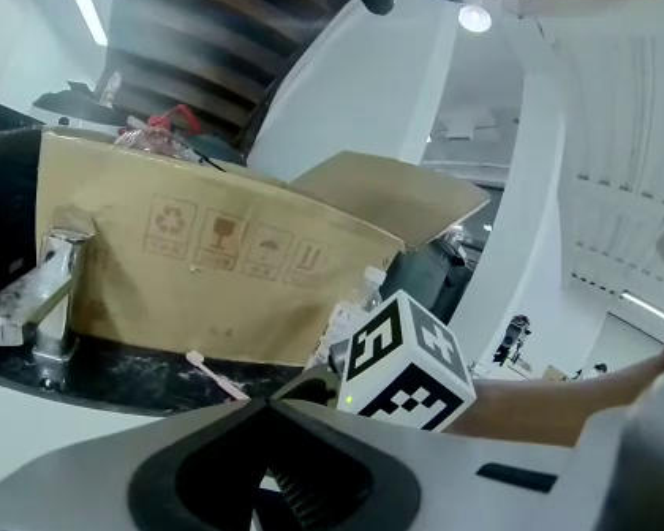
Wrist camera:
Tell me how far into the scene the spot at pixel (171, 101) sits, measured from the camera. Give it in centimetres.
143.8 cm

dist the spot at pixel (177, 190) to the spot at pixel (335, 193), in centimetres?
49.5 cm

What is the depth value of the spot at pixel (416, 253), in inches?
36.5 in

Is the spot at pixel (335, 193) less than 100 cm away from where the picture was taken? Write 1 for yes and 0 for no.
1

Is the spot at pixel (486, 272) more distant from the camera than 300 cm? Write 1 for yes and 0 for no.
0

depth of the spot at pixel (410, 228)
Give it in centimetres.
46.4 cm

